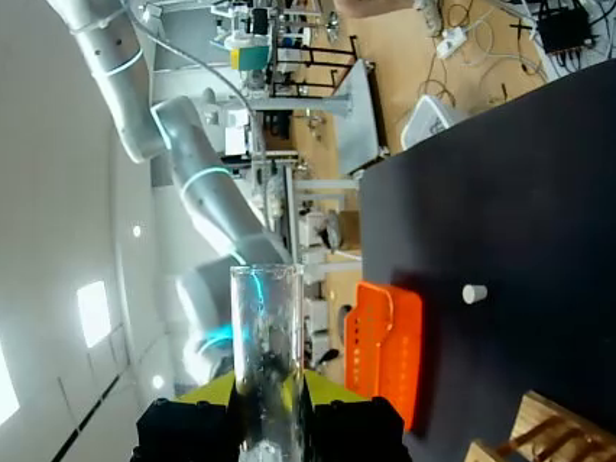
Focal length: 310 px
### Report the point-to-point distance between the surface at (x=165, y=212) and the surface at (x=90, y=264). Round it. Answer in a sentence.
The distance is about 2.4 meters.

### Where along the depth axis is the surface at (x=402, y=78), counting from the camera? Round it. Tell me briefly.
Roughly 1.7 meters from the viewpoint.

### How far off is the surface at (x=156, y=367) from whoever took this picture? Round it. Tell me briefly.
Somewhere near 4.0 meters.

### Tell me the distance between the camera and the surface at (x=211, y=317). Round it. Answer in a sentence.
That's 0.4 meters.

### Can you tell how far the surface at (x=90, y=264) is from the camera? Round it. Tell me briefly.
Estimated at 2.6 meters.

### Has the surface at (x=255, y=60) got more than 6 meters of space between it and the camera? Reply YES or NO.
NO

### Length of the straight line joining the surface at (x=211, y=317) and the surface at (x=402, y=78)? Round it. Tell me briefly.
Looks like 1.9 meters.

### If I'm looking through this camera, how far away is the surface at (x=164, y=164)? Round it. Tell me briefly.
About 5.0 meters from the camera.

